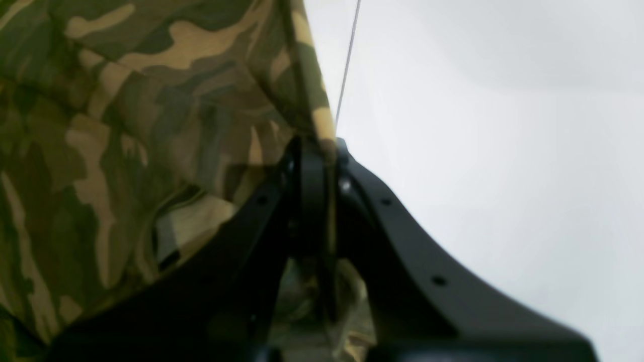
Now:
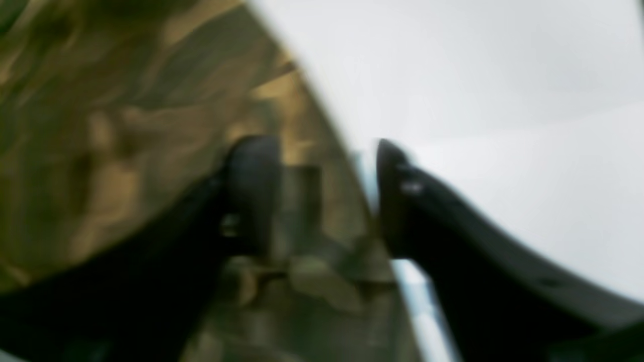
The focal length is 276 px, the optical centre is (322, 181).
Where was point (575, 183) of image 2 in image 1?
out of view
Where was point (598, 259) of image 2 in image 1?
out of view
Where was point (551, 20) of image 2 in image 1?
out of view
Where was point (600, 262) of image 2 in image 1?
out of view
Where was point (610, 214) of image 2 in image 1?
out of view
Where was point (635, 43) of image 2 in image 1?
out of view
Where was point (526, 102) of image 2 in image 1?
out of view
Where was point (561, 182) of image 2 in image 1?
out of view
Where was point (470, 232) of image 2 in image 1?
on the gripper
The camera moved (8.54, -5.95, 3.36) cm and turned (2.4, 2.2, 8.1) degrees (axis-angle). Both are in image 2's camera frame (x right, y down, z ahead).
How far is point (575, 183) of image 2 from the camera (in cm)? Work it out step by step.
Same point in image 1: out of view, so can't triangulate
Depth by eye: about 17.7 cm
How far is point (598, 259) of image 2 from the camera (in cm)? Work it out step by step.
Same point in image 1: out of view, so can't triangulate
Depth by eye: about 18.7 cm
